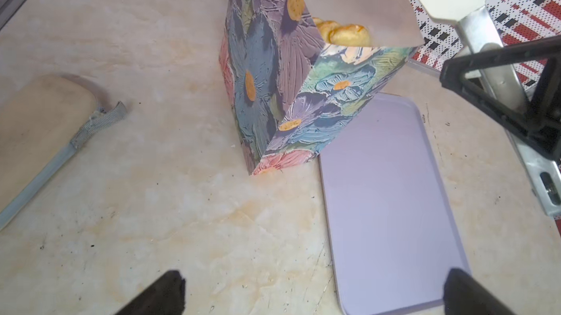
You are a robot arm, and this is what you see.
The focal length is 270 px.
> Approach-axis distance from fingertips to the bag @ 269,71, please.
approximately 213 millimeters
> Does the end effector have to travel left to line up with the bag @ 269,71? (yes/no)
yes
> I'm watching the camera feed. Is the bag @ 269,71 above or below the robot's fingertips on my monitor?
above
